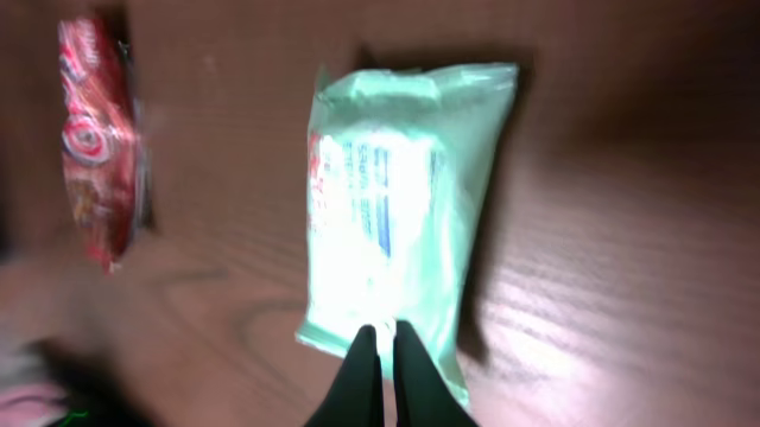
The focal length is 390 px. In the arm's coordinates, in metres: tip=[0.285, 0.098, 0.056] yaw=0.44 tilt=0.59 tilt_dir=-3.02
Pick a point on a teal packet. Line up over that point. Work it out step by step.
Teal packet: pixel (405, 126)
Spot straight below the gripper: (454, 280)
Offset right in the picture ≈ -0.015 m
Offset up in the picture ≈ 0.053 m
Picture right, in the arm's axes = (cos(yaw), sin(yaw)) = (cos(0.44), sin(0.44)) = (0.905, 0.426)
Picture up, in the arm's axes = (-sin(yaw), cos(yaw)) = (-0.426, 0.905)
Move = offset right × picture right + offset up × picture up = -0.015 × (0.905, 0.426) + 0.053 × (-0.426, 0.905) = (-0.036, 0.042) m
New position = tip + move = (0.285, 0.098) + (-0.036, 0.042) = (0.249, 0.140) m
Distance to move = √((-0.036)² + 0.042²) = 0.055 m
Already lined up (within 0.02 m)? 0.055 ≥ 0.02, so no
